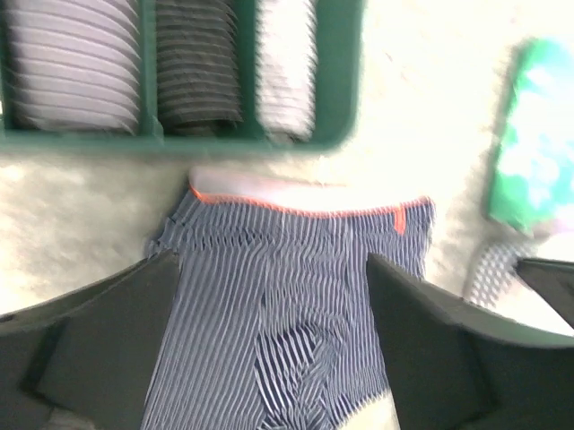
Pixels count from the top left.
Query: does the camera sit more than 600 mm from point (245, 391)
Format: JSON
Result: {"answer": false}
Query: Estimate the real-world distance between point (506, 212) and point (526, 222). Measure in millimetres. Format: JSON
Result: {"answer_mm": 37}
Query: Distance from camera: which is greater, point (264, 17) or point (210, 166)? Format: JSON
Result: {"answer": "point (210, 166)"}
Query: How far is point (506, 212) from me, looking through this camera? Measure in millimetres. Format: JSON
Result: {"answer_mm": 481}
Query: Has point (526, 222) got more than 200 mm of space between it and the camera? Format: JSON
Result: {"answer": true}
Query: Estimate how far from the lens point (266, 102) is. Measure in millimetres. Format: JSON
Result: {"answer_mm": 214}
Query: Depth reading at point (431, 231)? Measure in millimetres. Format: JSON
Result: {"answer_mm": 436}
